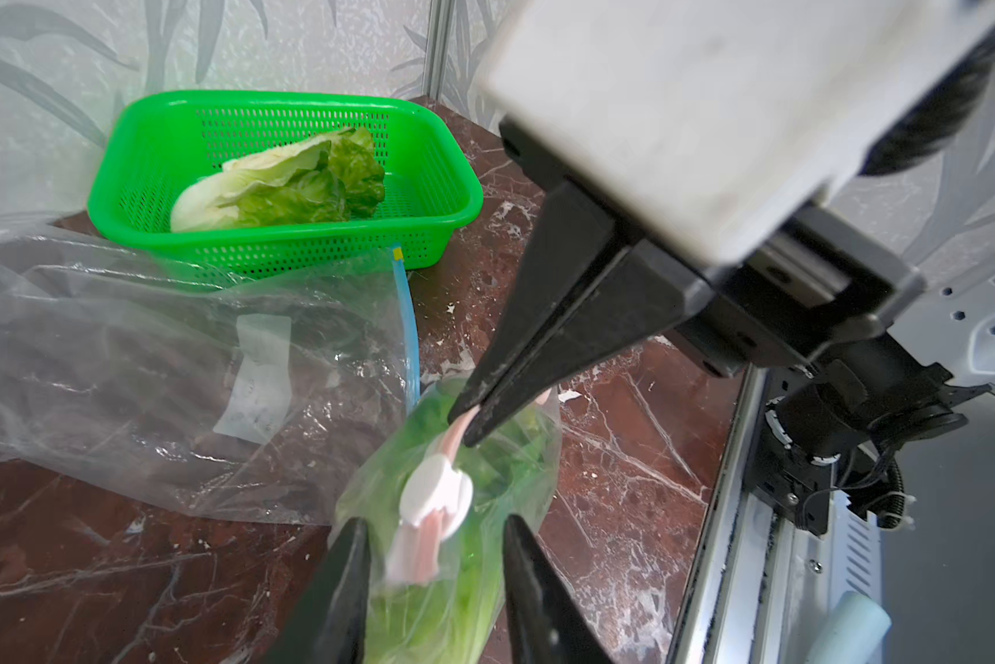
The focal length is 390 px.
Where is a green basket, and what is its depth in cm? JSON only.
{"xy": [182, 130], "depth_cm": 47.8}
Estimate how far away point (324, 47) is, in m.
0.634
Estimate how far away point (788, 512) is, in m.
0.361
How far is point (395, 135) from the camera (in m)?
0.572
